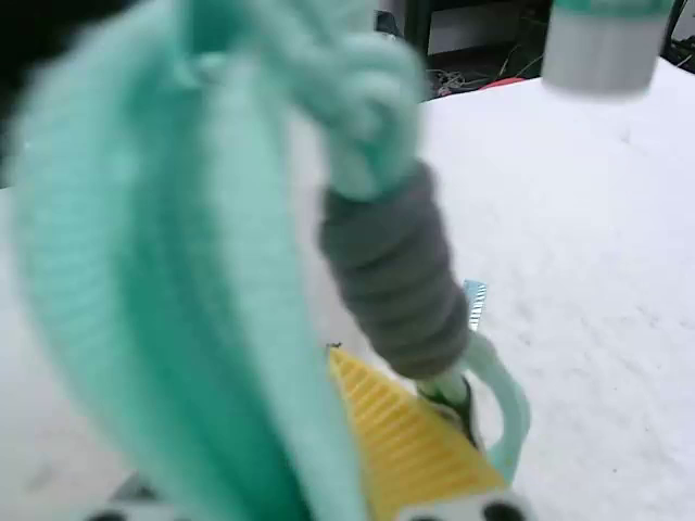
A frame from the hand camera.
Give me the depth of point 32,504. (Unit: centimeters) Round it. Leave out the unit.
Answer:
24
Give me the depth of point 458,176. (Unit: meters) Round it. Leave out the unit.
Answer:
0.46
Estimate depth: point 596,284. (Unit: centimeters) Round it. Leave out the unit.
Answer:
35
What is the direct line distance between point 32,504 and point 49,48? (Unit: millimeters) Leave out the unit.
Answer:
493
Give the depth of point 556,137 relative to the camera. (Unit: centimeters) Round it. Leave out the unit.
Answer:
51
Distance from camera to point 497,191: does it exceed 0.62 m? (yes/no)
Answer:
no
